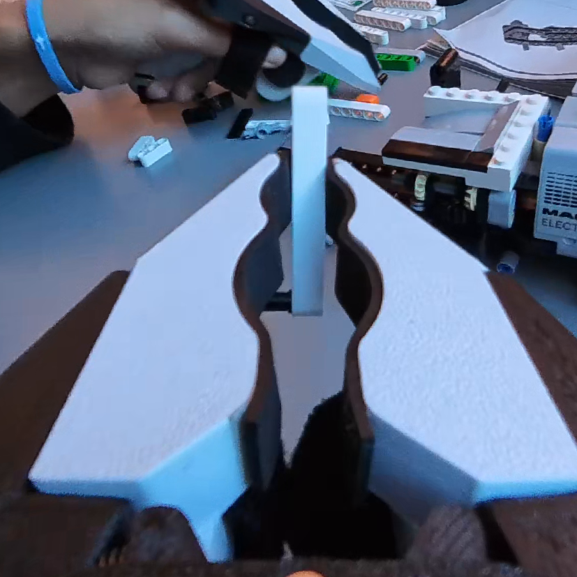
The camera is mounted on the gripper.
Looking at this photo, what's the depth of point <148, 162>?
360 millimetres
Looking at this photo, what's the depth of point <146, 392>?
78 millimetres
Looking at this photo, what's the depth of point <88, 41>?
324 millimetres
